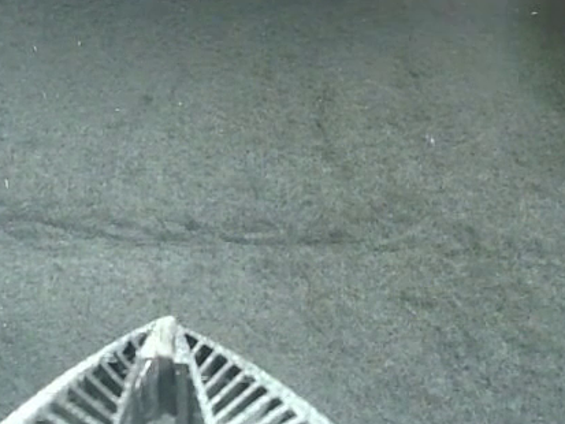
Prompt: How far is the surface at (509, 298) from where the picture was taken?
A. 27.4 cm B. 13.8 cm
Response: A

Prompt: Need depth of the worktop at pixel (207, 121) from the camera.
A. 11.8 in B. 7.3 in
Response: A

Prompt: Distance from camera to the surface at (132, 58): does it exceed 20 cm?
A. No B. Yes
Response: B

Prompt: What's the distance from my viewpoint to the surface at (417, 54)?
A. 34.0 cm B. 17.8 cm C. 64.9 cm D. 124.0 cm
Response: A

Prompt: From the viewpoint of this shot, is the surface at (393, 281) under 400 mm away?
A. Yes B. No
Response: A

